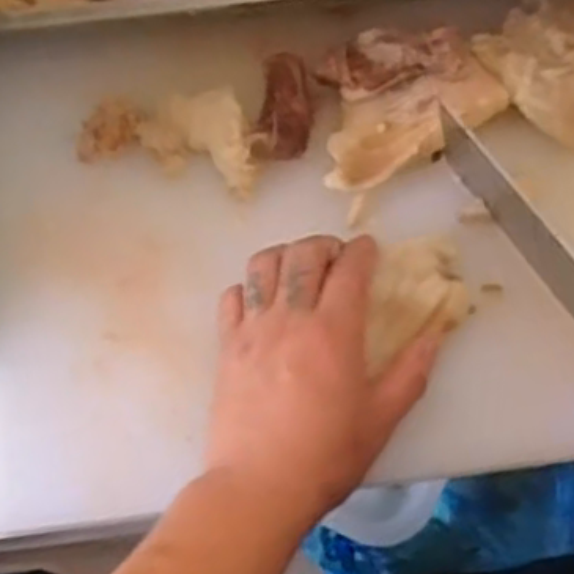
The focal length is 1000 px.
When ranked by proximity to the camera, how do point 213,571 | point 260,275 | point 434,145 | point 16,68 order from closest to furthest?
point 213,571
point 260,275
point 434,145
point 16,68

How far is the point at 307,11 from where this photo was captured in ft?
2.06

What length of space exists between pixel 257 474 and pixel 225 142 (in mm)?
212

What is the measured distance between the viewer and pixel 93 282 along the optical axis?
56.0cm

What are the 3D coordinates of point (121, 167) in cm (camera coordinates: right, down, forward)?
(-9.6, -7.1, 59.4)

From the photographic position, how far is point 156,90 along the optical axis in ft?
2.00

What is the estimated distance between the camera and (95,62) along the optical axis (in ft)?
2.08

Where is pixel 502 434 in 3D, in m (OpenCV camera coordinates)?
(0.113, 0.077, 0.523)

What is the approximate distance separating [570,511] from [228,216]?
1.990 ft

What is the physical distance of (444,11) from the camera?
24.32 inches

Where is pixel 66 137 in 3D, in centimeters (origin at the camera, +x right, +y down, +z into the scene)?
(-13.2, -9.1, 61.0)

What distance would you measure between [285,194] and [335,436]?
0.545ft

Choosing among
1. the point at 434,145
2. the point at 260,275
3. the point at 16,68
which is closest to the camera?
the point at 260,275

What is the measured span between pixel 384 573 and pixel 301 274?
1.838 ft

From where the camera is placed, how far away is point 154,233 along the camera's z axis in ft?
1.89

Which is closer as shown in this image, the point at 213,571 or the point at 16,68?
the point at 213,571

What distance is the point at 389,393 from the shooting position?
1.594ft

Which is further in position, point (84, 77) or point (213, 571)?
point (84, 77)

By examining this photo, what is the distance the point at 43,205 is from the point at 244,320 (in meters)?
0.15

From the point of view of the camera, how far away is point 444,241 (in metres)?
0.56

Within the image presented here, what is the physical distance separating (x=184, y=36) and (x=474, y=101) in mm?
191

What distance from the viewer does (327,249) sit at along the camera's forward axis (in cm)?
52.6
